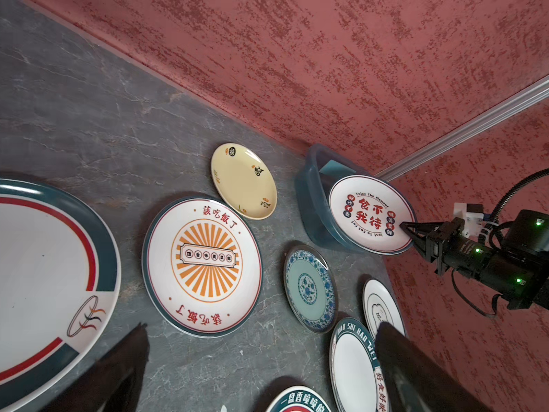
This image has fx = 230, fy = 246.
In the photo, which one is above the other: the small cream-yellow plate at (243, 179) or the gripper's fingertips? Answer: the small cream-yellow plate at (243, 179)
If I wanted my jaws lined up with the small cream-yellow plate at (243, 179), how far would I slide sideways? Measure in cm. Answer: left 3.3
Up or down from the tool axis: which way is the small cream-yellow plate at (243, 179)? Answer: down
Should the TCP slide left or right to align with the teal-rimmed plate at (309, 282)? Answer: right
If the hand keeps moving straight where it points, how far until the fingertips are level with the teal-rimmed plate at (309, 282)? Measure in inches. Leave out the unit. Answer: 11.1
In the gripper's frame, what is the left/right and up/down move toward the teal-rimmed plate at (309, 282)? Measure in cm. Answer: right 9.7 / down 24.5
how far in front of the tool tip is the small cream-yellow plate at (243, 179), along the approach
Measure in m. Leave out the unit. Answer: 0.367
